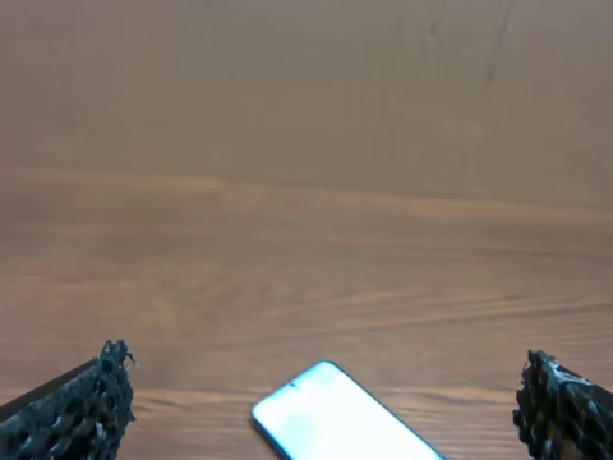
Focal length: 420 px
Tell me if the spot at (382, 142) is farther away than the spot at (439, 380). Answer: yes
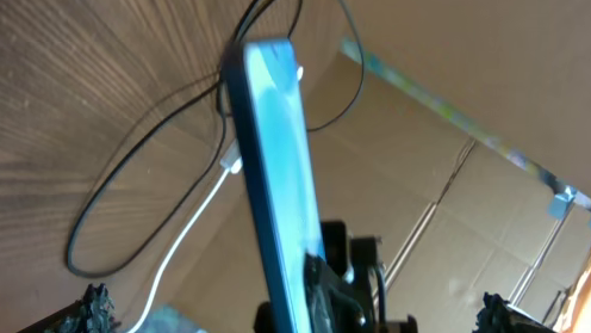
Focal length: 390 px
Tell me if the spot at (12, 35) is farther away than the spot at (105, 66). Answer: no
